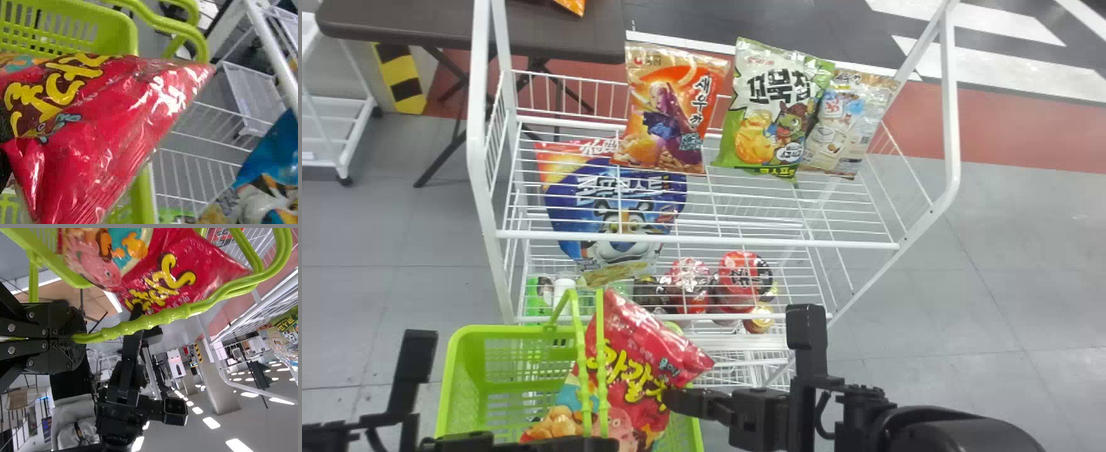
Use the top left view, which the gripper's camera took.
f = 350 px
1. How far is the spot at pixel column 212, row 26 from where the picture was taken (feet)? Number only.
7.3
2. What is the distance between the camera and the spot at pixel column 253, row 62 (feet)? Number only.
8.0
3. Is the spot at pixel column 228, row 22 in front of the spot at pixel column 261, row 95, as seen from the camera?
yes
4. Which is at a greater distance from the camera, the spot at pixel column 216, row 96 or the spot at pixel column 157, row 9?
spot at pixel column 157, row 9
5. What's the distance from my viewpoint to the spot at pixel column 211, row 19 (feet)? Number only.
8.9
6. If I drew a straight line from the spot at pixel column 212, row 26 to the spot at pixel column 261, row 95, how long would it be (feet)? Number only.
1.8
